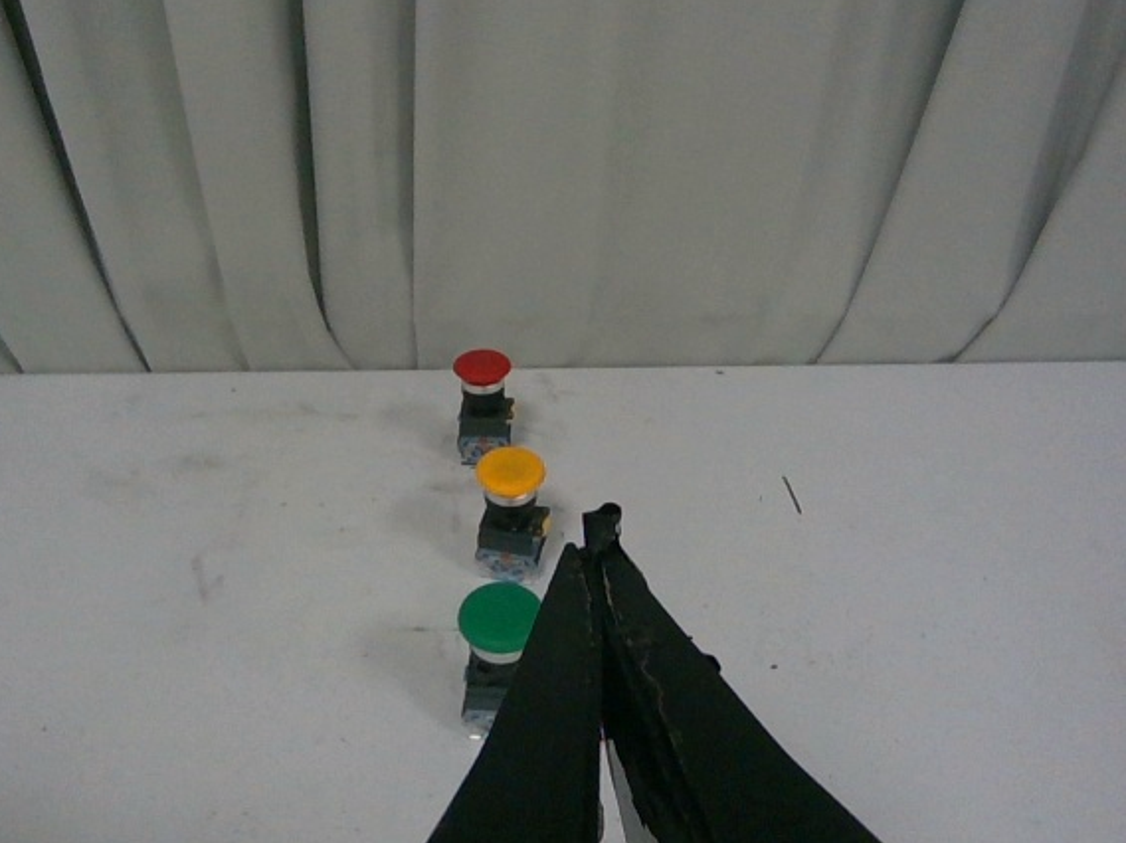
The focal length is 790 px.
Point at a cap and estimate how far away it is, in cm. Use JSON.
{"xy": [499, 610], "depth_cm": 33.9}
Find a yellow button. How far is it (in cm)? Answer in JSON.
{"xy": [507, 471], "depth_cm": 42.4}
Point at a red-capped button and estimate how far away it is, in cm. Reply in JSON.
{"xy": [481, 367], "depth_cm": 52.2}
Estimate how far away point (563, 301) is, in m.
0.609
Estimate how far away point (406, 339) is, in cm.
63.7
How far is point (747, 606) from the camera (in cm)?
44.1
